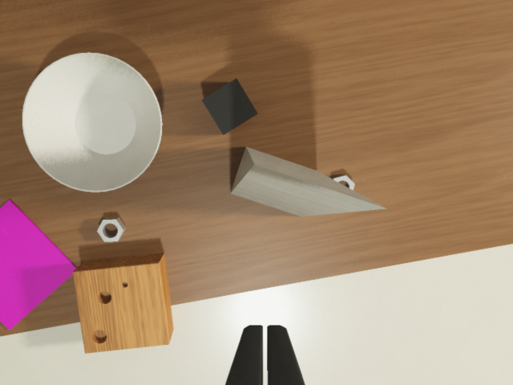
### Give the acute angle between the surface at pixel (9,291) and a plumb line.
90 deg

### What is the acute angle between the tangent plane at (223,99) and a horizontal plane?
0 deg

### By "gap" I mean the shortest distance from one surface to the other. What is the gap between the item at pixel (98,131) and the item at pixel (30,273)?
3 inches

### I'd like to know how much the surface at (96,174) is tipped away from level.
53 deg

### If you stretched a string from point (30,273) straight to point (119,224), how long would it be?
4 inches

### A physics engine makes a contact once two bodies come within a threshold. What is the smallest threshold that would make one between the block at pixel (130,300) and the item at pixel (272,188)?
3 inches

